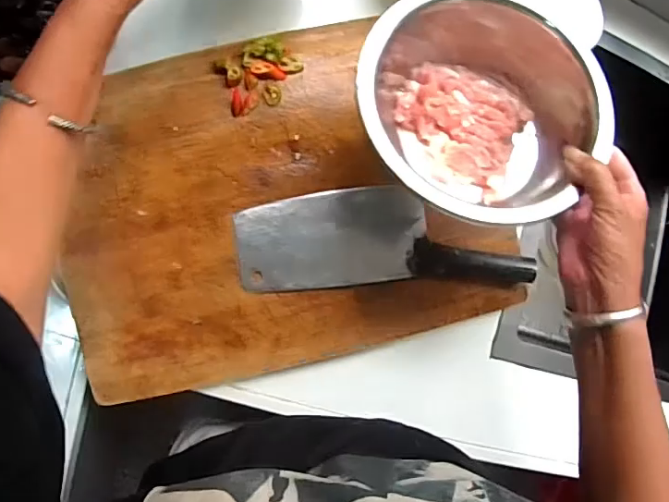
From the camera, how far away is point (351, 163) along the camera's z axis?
53.6 cm

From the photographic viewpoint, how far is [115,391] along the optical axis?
0.492 meters

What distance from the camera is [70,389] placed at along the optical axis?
50.1cm

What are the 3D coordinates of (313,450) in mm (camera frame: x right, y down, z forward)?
(-13, 157, 432)

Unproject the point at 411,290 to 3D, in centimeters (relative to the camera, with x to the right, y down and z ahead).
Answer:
(7.4, 3.7, 53.8)

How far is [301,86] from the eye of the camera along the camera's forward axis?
0.527 m

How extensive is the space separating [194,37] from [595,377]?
1.572 ft

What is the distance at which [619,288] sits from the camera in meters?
0.349

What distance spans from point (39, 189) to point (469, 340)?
16.93 inches

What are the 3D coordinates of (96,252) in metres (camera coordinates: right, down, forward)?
(-0.218, 0.001, 0.490)

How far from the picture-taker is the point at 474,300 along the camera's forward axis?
559mm

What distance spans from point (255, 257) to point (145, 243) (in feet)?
0.337

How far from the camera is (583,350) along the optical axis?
1.228 ft

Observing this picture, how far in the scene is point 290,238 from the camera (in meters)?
0.521

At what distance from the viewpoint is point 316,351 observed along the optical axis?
52.7 cm
